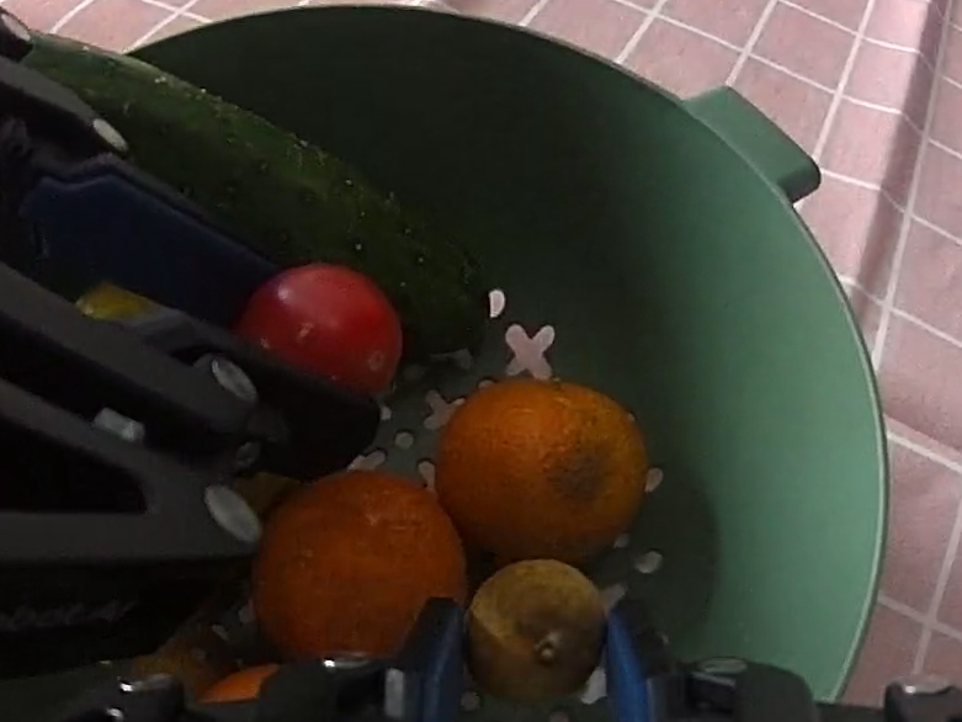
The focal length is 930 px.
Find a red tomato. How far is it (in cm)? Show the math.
Pixel: (320, 325)
Opposite edges: (256, 290), (402, 351)
Apparent span = √((402 − 256)² + (351 − 290)²) = 158 px
Physical span ≈ 2.7 cm
Depth = focal length × physical span ÷ apparent span = 930 × 2.7 ÷ 158 = 15.9 cm
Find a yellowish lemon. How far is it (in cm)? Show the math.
Pixel: (531, 627)
Opposite edges: (520, 704), (548, 559)
Apparent span = √((548 − 520)² + (704 − 559)²) = 148 px
Physical span ≈ 2.3 cm
Depth = focal length × physical span ÷ apparent span = 930 × 2.3 ÷ 148 = 14.5 cm
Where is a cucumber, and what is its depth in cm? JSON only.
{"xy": [304, 190], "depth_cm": 18.4}
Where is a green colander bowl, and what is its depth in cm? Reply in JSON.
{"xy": [798, 361], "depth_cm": 17.8}
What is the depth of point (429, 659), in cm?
11.0
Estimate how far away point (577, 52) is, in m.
0.19
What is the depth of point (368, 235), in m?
0.20
